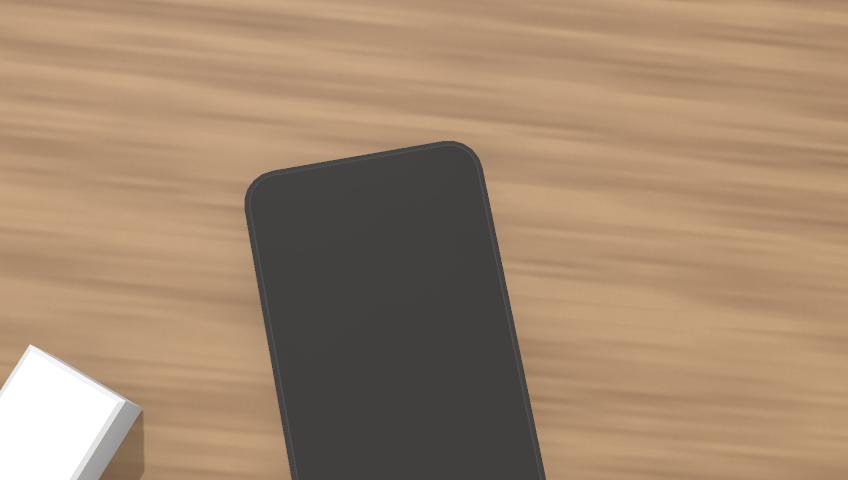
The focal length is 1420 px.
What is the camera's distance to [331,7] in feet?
1.463

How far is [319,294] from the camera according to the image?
16.59 inches

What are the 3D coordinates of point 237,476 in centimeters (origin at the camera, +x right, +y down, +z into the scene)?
(-5.5, 7.0, 41.9)

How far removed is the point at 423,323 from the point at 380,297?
0.049ft

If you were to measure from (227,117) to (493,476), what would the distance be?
0.136 metres

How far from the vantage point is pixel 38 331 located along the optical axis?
0.423 meters

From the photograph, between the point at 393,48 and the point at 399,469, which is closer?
the point at 399,469

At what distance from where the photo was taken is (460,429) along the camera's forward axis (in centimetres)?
41.7

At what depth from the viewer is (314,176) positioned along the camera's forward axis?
42.8cm

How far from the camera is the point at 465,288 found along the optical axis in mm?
424

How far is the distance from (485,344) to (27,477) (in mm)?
135

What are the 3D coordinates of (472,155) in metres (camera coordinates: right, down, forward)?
(0.015, -0.026, 0.432)

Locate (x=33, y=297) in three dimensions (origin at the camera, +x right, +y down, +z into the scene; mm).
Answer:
(-117, 17, 425)

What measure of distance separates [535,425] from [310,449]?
68mm

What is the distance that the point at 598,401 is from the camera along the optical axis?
1.407ft

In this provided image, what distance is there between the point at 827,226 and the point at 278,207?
0.560 feet

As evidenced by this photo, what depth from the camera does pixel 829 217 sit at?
1.455 ft

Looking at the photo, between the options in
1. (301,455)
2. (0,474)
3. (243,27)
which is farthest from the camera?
(243,27)

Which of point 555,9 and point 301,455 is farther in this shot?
point 555,9

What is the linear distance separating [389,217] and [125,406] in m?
0.096

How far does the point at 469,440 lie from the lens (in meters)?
0.416

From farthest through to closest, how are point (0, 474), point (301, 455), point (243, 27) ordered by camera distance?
point (243, 27) > point (301, 455) > point (0, 474)
